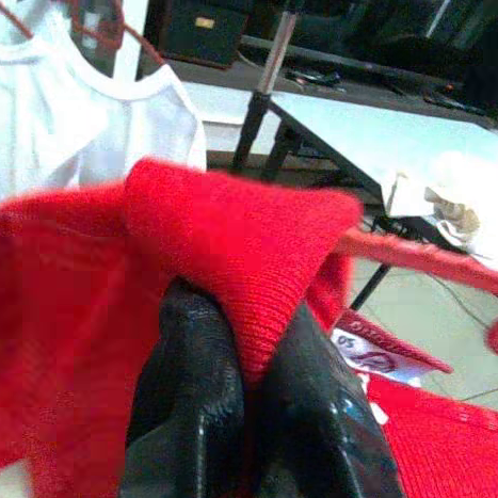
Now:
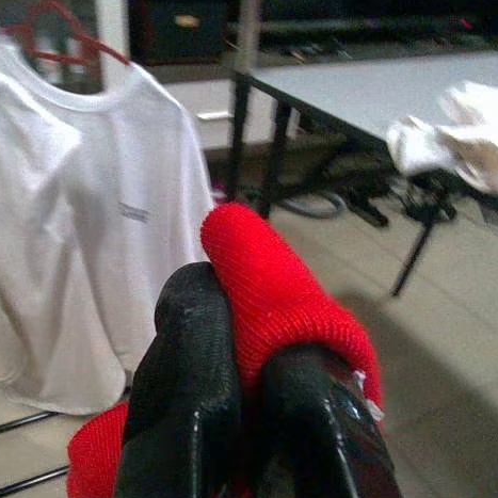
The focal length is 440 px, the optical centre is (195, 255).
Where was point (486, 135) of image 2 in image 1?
[467, 203]
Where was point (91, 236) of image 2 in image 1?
hidden
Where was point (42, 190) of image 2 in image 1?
[58, 163]
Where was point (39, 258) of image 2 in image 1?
hidden
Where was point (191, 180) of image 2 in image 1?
hidden
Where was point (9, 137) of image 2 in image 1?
[36, 105]
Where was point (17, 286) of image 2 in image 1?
hidden
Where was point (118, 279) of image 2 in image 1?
hidden
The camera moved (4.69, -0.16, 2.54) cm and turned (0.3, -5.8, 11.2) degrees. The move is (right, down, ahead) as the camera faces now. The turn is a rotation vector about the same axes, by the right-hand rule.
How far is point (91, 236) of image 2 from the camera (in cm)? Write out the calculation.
Same point in image 1: hidden, so can't triangulate
Depth ≈ 59.4 cm
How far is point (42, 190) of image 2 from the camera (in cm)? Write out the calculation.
Same point in image 1: (58, 163)
Lens distortion: small
Without the rotation = (58, 163) rotated by (-0.3, 5.8, -11.2) degrees = (91, 191)
Disparity in x = 91 - 42 = 49 px
Pixels from centre = 91 - 195 = -104 px
Depth = (focal length * move right - pixels from centre * move ahead) / disparity = (440 * 4.69 - (-104) * 2.54) / 49 = (2063.6 - (-264.16)) / 49 = 2327.76 / 49 = 47.5 cm
